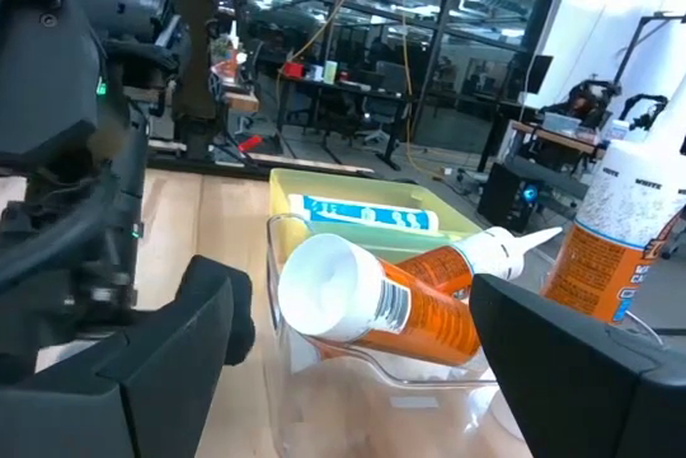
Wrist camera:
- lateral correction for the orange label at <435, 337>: Right.
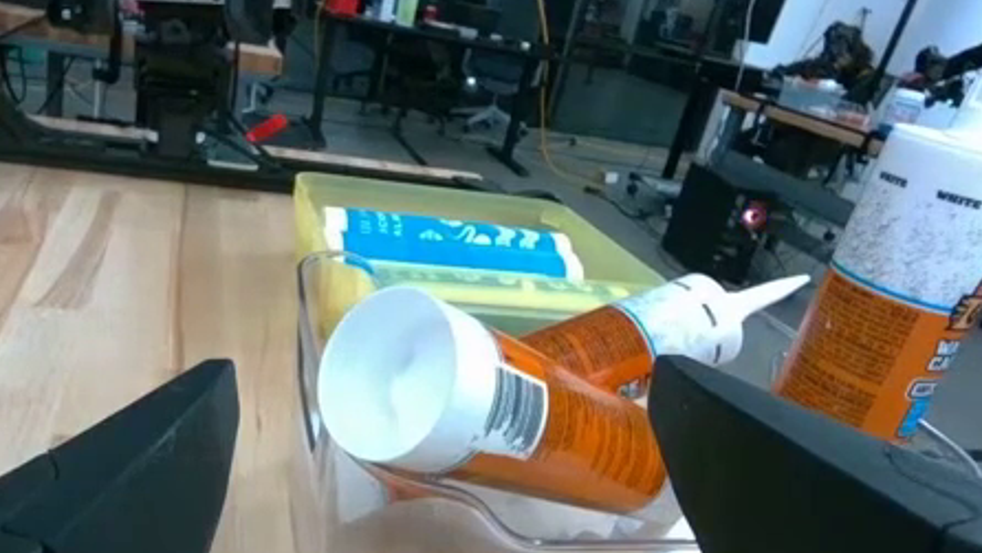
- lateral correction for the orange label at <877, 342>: Right.
